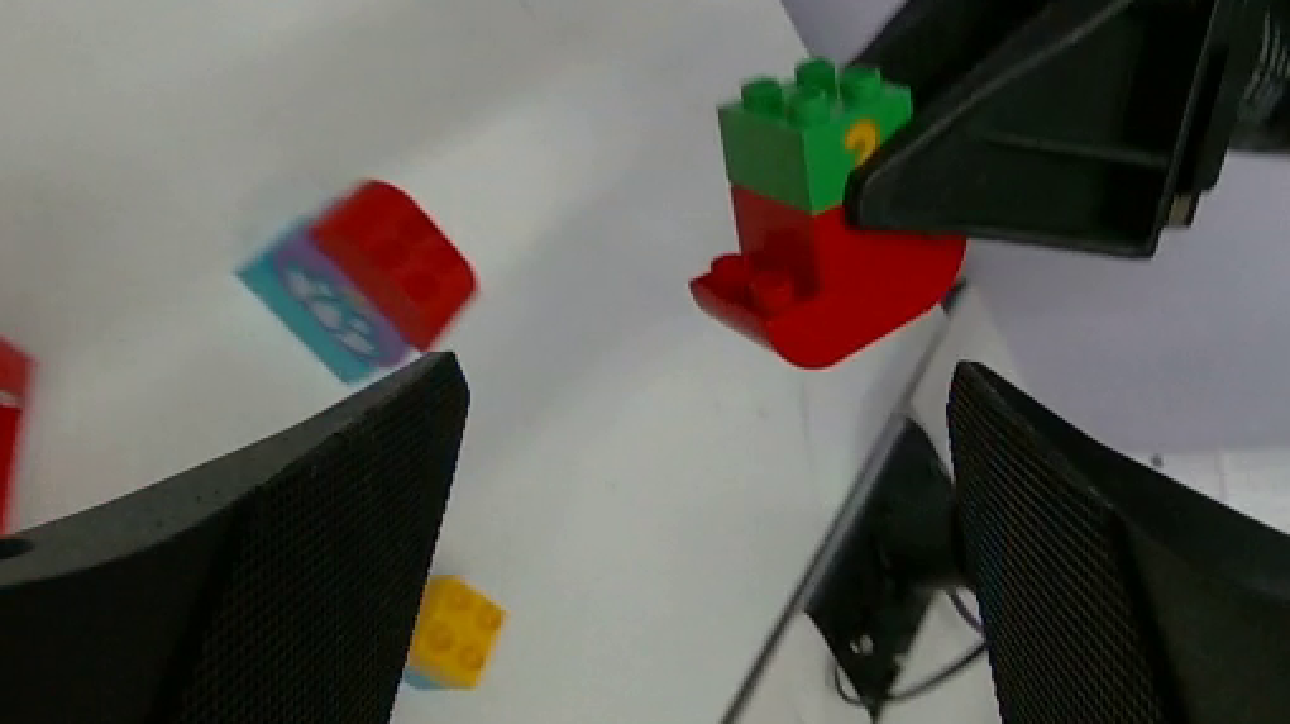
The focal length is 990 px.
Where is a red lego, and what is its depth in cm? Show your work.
Pixel: (380, 239)
Endpoints: (342, 200), (452, 316)
Apparent size = √((452 − 342)² + (316 − 200)²) = 160 px
Real size ≈ 5.7 cm
Depth = focal length × real size / apparent size = 990 × 5.7 / 160 = 35.3 cm
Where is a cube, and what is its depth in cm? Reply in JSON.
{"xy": [459, 624], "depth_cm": 37.8}
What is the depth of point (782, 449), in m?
0.620
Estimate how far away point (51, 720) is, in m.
0.063
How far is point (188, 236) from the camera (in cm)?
37.7
